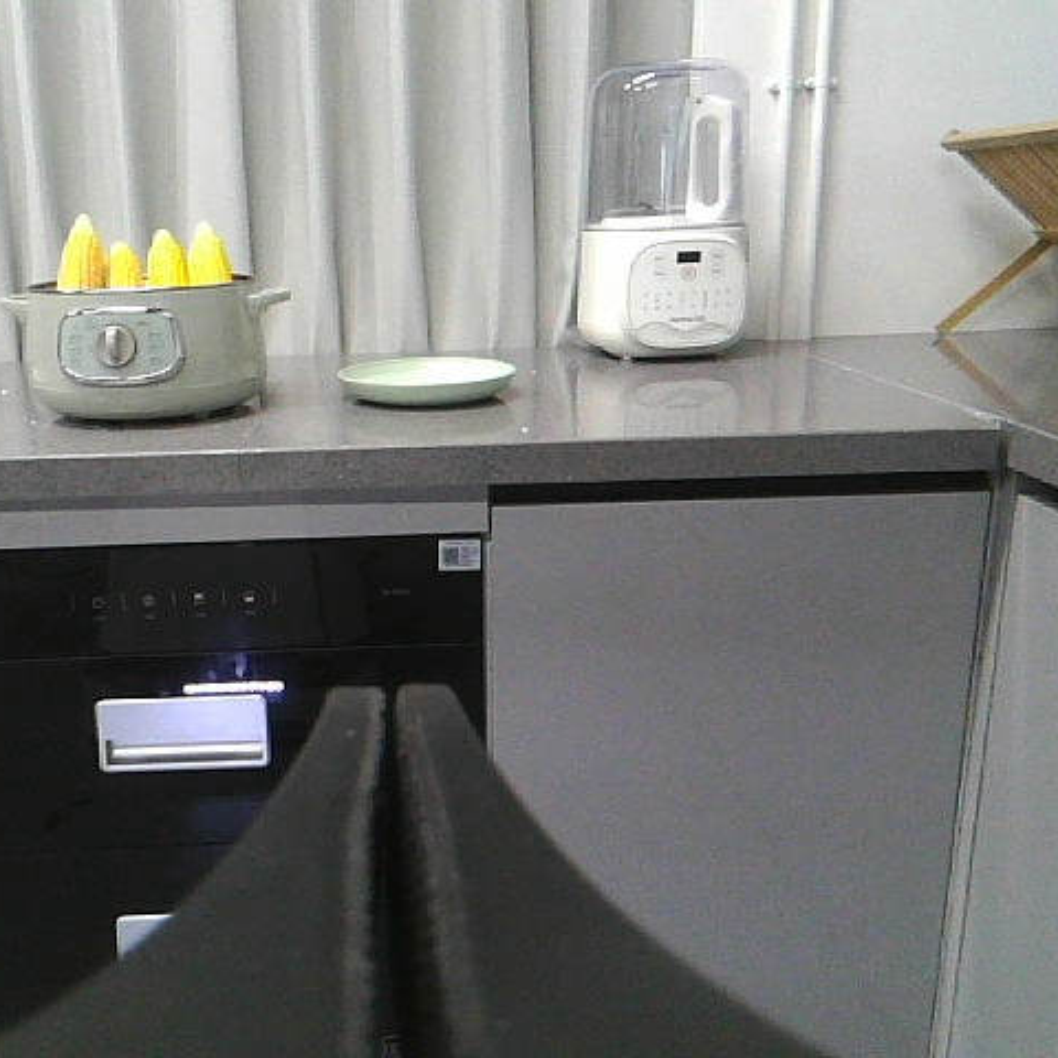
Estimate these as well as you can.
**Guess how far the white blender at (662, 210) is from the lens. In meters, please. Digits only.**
1.432

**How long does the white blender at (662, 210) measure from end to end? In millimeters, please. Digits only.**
372

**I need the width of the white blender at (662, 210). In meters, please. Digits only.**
0.218

